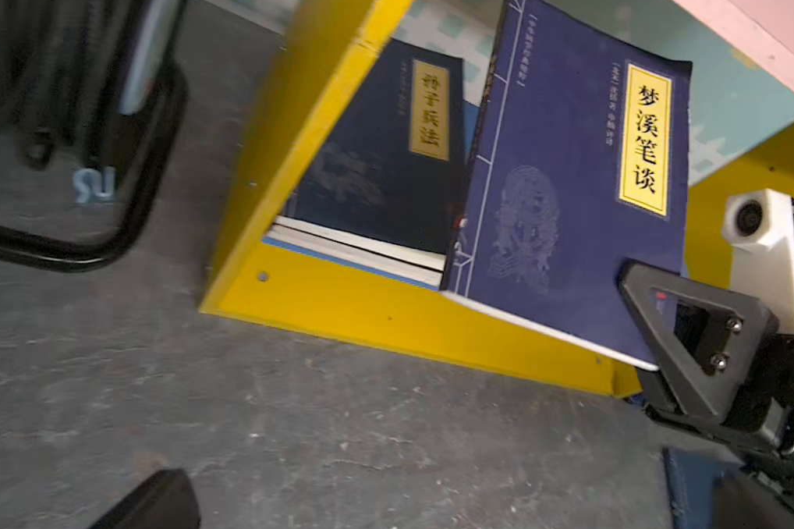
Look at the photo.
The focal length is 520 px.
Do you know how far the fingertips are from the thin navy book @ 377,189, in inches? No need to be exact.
Roughly 10 inches.

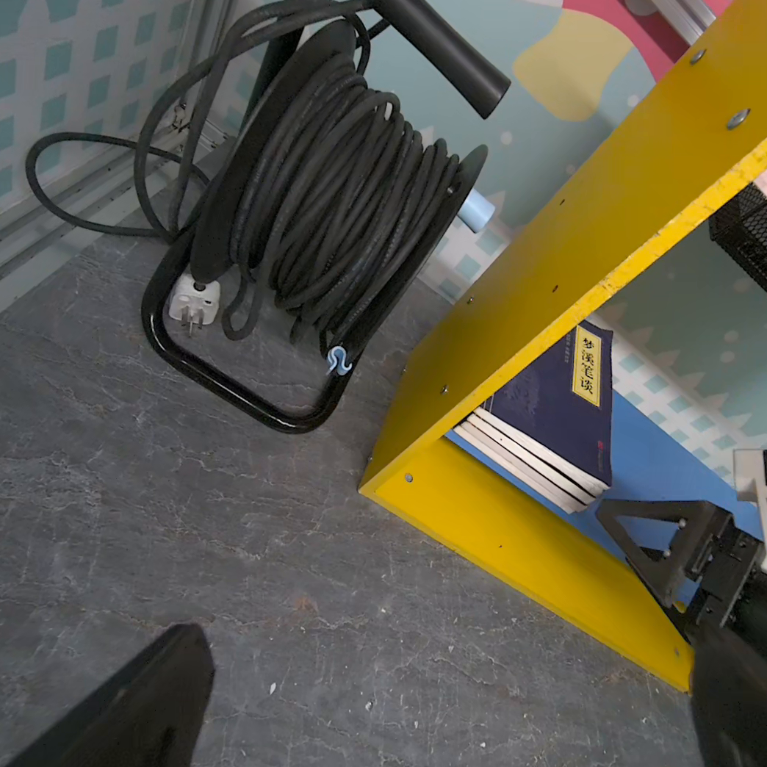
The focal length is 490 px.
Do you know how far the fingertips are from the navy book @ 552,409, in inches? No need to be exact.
Roughly 13 inches.

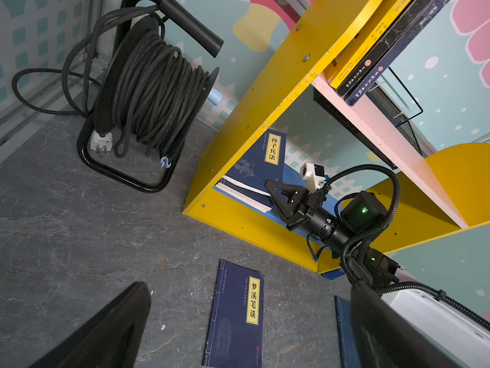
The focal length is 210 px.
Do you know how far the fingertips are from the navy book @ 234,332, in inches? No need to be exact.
Roughly 17 inches.

